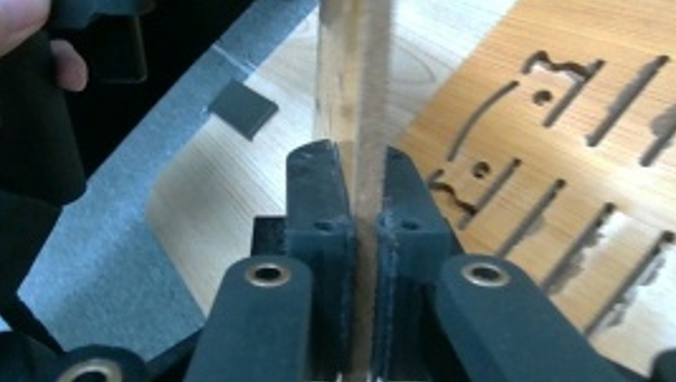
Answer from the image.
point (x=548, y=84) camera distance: 18.0 centimeters
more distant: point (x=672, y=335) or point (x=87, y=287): Point (x=87, y=287)
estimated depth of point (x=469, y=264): 7.9 centimeters
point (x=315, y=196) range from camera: 9.3 centimeters
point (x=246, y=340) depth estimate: 6.1 centimeters
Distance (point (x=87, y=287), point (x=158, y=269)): 23.2 centimeters
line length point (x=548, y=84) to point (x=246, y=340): 15.1 centimeters
